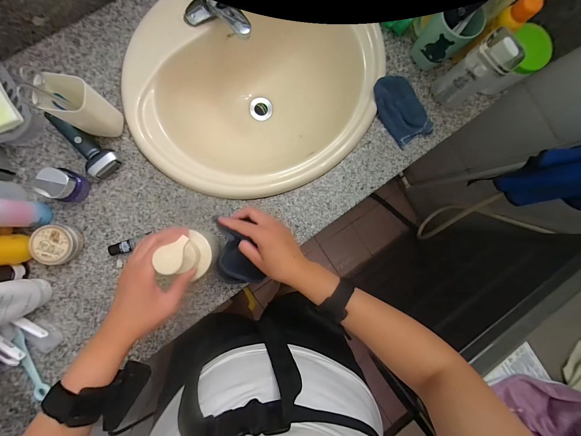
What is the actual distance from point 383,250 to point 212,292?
1.02 m

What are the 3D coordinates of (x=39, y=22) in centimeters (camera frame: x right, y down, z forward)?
(-43.8, -34.0, 46.8)

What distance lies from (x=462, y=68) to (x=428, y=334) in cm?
46.1

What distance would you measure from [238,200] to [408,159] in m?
0.37

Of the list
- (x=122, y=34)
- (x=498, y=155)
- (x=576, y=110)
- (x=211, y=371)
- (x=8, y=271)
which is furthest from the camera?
(x=498, y=155)

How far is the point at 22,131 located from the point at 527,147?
1.16 metres

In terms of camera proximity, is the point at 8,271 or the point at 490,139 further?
the point at 490,139

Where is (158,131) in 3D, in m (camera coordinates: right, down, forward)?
(-0.251, -0.165, 0.510)

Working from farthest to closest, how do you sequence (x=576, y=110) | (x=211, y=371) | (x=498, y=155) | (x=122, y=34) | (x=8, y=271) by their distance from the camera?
1. (x=498, y=155)
2. (x=576, y=110)
3. (x=122, y=34)
4. (x=8, y=271)
5. (x=211, y=371)

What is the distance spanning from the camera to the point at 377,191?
1314mm

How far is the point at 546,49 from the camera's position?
48.8 cm

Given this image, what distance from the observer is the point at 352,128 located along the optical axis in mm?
550

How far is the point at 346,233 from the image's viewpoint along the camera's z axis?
4.412ft

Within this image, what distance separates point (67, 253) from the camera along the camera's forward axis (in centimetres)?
45.9

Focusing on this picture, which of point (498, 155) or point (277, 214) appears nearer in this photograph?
point (277, 214)

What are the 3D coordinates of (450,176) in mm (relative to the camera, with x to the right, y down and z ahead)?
(617, -161, 1036)

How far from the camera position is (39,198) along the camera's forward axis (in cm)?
48.2

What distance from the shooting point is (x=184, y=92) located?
56.6cm

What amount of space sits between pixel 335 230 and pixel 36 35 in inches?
45.75

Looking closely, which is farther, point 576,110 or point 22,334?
point 576,110

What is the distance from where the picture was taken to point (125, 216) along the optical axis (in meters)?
0.50

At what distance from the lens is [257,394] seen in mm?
318

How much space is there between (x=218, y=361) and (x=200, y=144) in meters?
0.40
